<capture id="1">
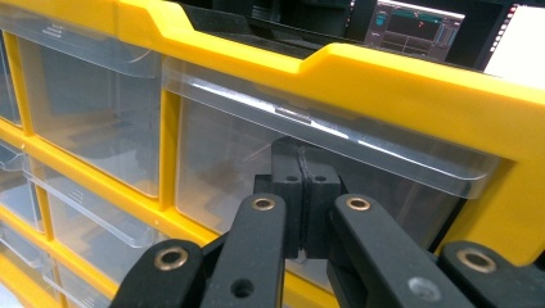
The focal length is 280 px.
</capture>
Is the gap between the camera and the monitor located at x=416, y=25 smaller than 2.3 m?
Yes

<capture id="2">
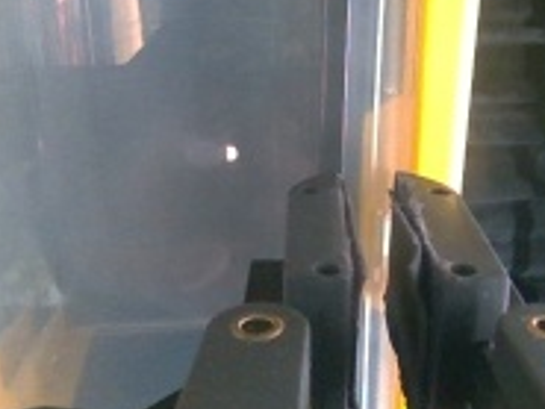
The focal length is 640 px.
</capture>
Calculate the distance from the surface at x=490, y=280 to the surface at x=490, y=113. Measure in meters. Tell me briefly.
Just about 1.930 m.

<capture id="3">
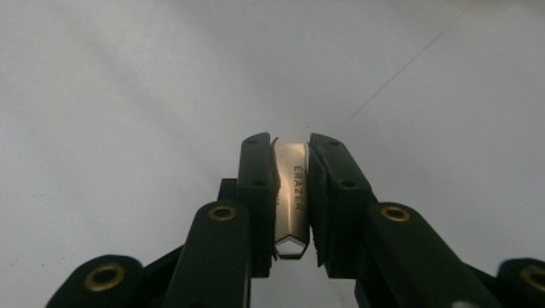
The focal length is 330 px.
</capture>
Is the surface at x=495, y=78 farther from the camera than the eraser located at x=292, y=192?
Yes

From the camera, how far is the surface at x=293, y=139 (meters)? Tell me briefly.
I'd say 0.155 m.

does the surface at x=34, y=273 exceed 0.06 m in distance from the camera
Yes

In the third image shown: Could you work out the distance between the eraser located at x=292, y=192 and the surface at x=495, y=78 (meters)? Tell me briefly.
It comes to 0.141 m.

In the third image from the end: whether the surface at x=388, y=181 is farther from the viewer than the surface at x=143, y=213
No

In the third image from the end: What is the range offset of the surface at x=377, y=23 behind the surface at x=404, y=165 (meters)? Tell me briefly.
Just about 1.132 m.

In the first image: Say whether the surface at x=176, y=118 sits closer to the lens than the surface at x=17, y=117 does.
Yes

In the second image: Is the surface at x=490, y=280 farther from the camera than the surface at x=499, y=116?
No

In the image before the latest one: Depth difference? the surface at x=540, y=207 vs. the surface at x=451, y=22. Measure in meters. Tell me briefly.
Depth difference is 1.889 m.

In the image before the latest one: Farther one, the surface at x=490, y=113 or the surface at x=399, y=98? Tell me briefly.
Probably the surface at x=490, y=113.

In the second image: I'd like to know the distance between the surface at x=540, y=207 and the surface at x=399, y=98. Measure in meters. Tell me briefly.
Somewhere around 2.060 m.

